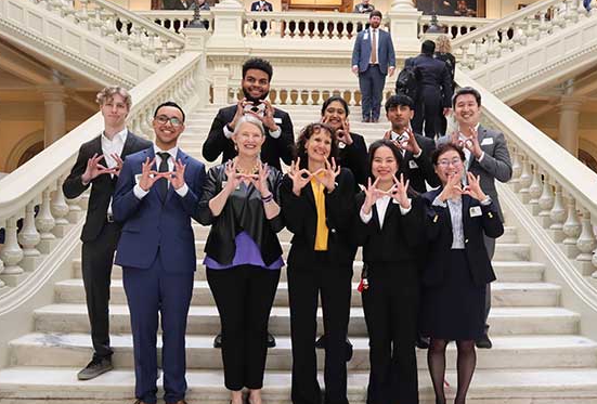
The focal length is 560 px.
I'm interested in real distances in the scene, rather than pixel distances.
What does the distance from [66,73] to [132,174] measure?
8.29m

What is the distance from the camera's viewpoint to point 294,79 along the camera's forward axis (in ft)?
37.8

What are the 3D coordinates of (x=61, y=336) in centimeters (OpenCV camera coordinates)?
(-170, 96, 397)

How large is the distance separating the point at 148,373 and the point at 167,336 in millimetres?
231

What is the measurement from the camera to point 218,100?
1034cm

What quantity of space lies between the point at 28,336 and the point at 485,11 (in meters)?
16.1

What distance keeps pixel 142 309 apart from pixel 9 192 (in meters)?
1.44

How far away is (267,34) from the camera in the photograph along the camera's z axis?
464 inches

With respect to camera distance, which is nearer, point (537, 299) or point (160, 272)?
point (160, 272)

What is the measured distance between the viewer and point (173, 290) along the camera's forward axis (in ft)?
10.5

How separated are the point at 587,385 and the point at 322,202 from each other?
2.19 meters

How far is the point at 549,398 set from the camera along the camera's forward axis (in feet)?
12.0

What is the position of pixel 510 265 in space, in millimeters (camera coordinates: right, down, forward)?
(1821, 548, 4799)

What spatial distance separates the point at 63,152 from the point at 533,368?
157 inches

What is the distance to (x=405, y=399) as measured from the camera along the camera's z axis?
3227 mm

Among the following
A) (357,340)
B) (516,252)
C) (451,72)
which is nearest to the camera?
(357,340)

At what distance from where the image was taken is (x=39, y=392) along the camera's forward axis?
350cm

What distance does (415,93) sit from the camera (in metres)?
6.44

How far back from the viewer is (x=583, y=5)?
10.3 metres

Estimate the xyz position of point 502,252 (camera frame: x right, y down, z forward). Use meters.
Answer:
(1.83, 0.46, 5.03)

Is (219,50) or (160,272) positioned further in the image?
(219,50)

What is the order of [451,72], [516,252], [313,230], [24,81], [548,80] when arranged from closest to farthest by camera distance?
[313,230] < [516,252] < [451,72] < [548,80] < [24,81]

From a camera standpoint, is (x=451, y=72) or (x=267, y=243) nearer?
(x=267, y=243)
